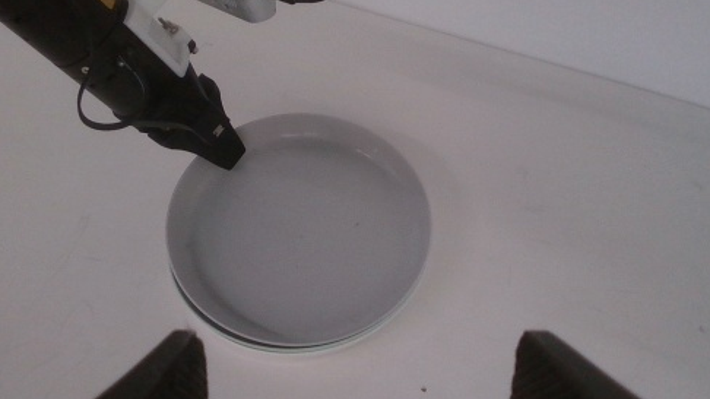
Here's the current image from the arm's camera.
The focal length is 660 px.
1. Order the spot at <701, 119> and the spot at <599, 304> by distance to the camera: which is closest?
The spot at <599, 304>.
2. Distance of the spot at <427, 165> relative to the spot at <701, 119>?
9.4 inches.
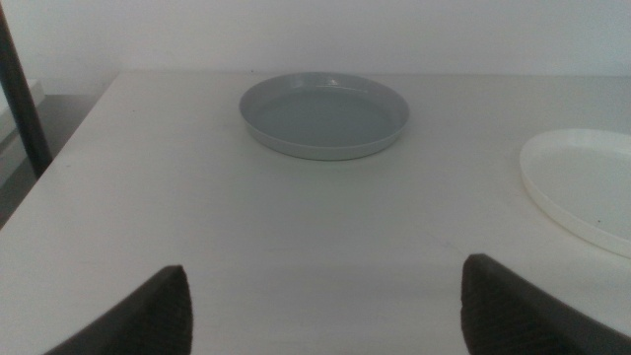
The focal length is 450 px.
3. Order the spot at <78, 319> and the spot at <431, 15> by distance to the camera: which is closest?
The spot at <78, 319>.
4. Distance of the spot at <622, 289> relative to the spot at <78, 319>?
14.5 inches.
